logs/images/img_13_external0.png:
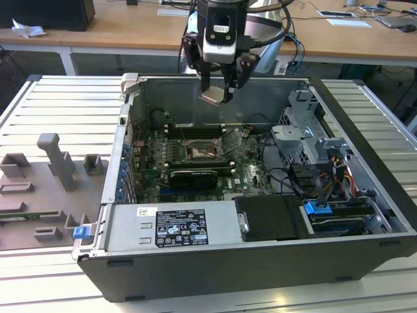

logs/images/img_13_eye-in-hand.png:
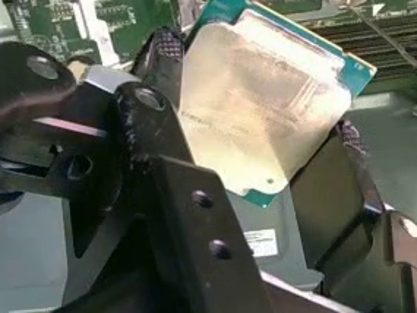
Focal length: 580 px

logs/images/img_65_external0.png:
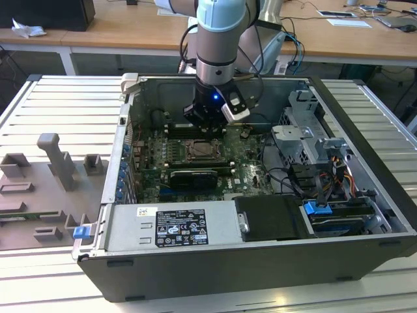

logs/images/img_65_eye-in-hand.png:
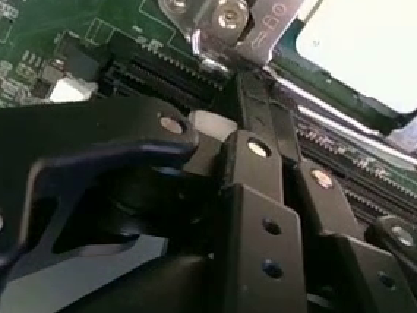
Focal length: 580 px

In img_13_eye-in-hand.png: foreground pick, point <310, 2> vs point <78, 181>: Point <78, 181>
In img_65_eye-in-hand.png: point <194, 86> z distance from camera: 15.5 cm
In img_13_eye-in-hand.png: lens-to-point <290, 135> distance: 14.5 cm
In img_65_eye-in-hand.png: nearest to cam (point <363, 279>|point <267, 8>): Point <363, 279>
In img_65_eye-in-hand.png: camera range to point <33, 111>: 9.4 cm
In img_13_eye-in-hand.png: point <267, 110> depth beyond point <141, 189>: 5.2 cm
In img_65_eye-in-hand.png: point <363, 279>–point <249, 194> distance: 2.3 cm
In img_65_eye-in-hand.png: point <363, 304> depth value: 8.6 cm
